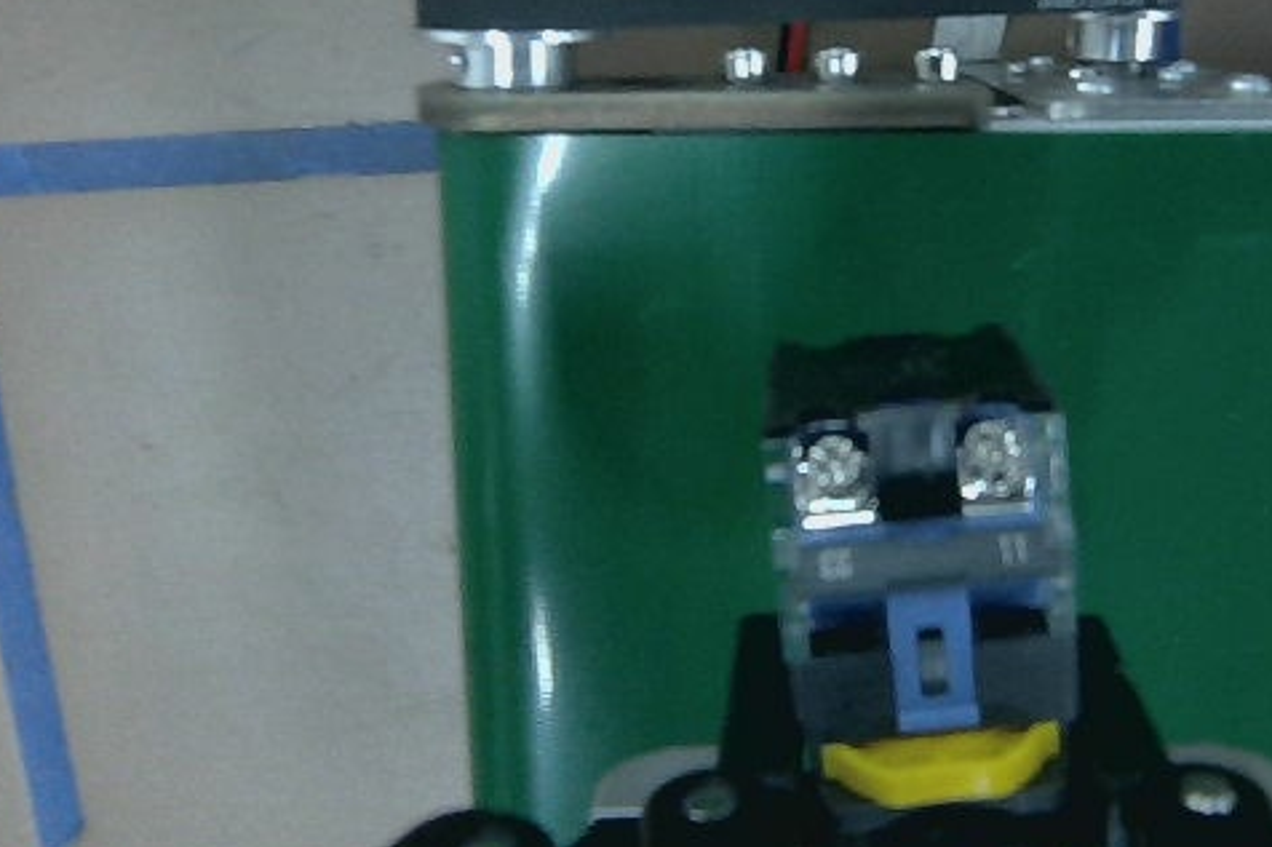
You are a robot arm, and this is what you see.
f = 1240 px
(1) Before I go further, how long is the yellow button? Report lengths in m. Roughly is fine. Just the number.
Solution: 0.02
(2) What's the distance to the yellow button from the camera position? Report lengths in m. Roughly is fine. Just the number.
Solution: 0.13
